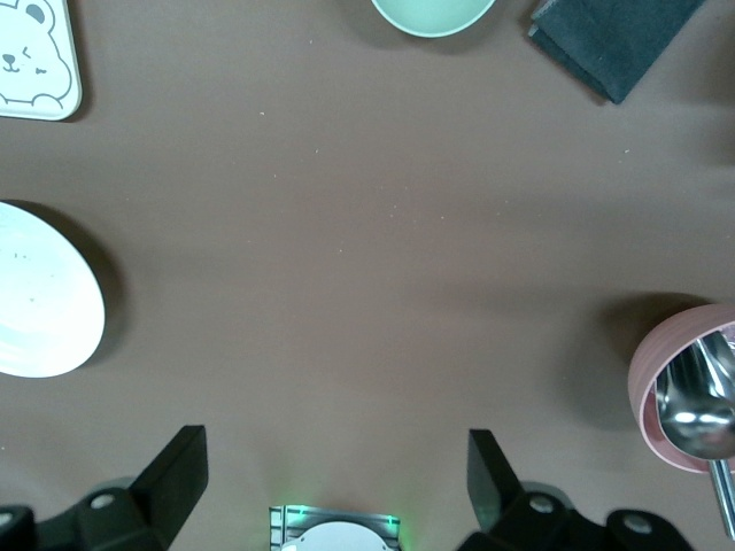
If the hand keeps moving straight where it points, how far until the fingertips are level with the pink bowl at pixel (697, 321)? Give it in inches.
10.9 inches

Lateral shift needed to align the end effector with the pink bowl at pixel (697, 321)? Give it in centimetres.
Right 34.4 centimetres

